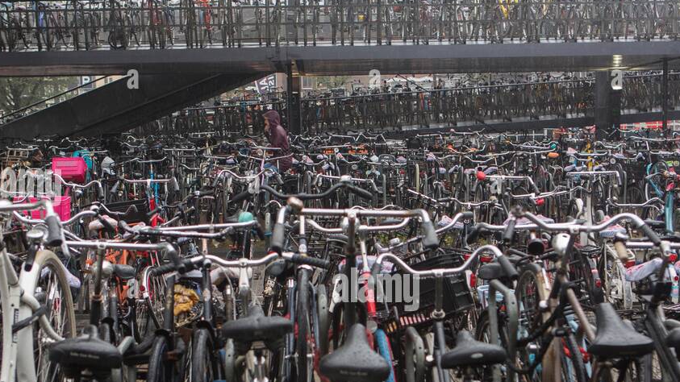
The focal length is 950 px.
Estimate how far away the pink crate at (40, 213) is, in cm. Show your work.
Opposite edges: (14, 202), (71, 199)
Real size ≈ 39.7 cm
Size in pixels = √((71 − 14)² + (202 − 199)²) = 57 px
Depth = focal length × real size ÷ size in pixels = 950 × 39.7 ÷ 57 = 661.7 cm
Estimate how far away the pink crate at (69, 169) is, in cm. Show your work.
Opposite edges: (50, 169), (88, 169)
Real size ≈ 38.5 cm
Size in pixels = 88 − 50 = 38 px
Depth = focal length × real size ÷ size in pixels = 950 × 38.5 ÷ 38 = 962.5 cm
